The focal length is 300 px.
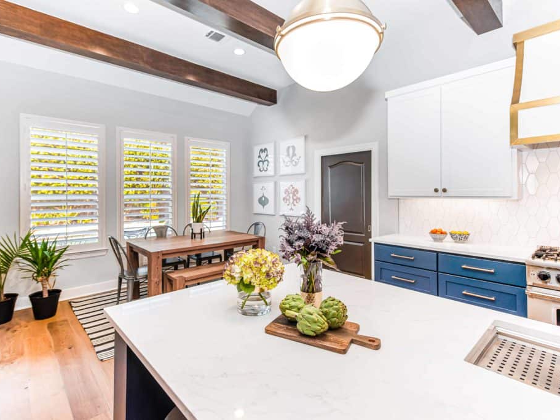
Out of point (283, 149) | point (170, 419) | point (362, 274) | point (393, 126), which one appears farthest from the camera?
point (283, 149)

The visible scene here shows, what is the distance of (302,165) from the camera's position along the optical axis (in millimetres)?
4602

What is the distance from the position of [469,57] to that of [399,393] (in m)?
3.37

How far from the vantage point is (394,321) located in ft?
3.85

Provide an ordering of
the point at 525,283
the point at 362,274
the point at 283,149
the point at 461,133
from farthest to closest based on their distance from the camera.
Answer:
the point at 283,149 > the point at 362,274 > the point at 461,133 > the point at 525,283

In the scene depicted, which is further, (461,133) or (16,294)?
(16,294)

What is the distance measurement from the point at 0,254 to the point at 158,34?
120 inches

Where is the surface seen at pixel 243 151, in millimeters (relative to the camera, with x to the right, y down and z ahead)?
(-698, -1125, 5746)

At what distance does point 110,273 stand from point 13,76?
2.70 meters

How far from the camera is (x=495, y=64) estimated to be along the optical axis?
2536 mm

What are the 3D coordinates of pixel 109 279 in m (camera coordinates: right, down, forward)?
(-2.45, 1.00, 4.26)

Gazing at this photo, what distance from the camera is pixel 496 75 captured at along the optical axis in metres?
2.54

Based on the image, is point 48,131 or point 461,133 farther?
point 48,131

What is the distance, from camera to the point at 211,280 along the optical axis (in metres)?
3.55

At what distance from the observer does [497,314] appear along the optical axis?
49.2 inches

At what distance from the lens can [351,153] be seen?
13.1 ft

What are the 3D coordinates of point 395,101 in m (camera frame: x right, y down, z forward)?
(1.23, -1.16, 3.20)

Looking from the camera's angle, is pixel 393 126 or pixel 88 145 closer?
pixel 393 126

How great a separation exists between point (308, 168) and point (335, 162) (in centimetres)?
51

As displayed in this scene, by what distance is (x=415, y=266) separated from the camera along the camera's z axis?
9.28 feet

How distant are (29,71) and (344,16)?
424cm

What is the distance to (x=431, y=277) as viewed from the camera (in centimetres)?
272

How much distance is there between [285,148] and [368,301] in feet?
12.5
